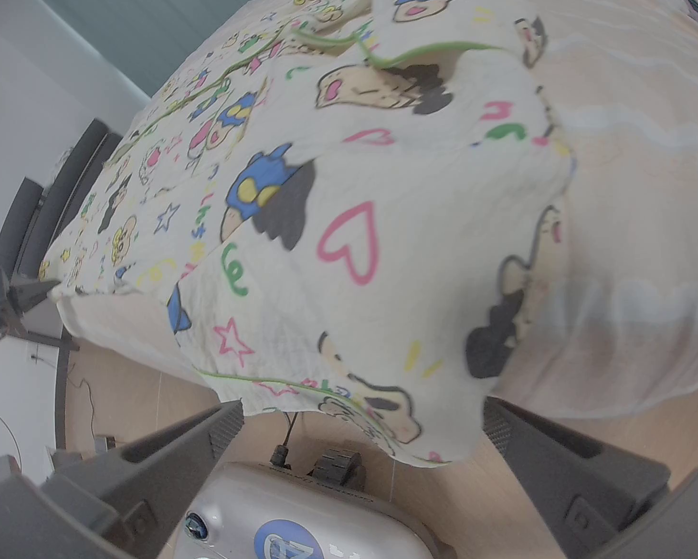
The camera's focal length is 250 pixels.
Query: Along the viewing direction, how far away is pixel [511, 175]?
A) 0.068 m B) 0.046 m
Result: A
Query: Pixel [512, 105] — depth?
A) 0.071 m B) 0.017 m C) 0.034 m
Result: A
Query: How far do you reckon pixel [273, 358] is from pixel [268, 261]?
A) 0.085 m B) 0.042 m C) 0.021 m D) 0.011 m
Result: B
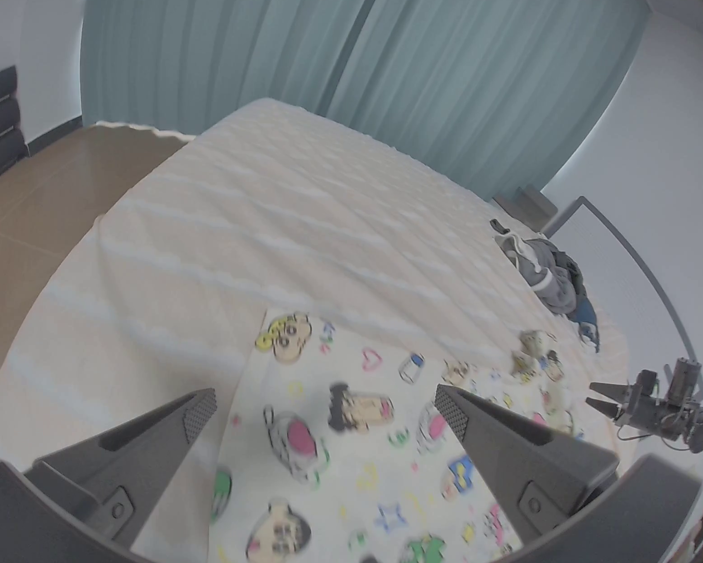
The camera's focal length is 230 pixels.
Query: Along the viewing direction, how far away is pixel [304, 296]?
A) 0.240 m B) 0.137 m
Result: A
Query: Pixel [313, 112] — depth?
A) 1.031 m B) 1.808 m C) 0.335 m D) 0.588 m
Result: A
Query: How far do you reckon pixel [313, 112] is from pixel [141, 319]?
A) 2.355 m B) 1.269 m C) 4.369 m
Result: B
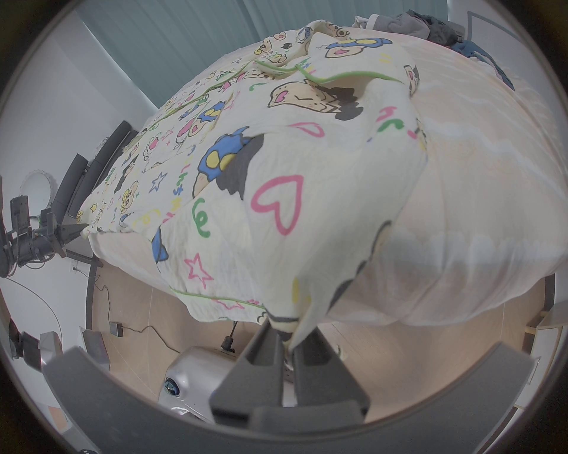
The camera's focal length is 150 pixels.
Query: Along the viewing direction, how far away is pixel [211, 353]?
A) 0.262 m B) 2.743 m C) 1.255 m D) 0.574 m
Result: A
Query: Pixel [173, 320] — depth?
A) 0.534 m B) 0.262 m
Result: A
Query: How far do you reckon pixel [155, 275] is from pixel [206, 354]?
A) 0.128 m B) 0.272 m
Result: B
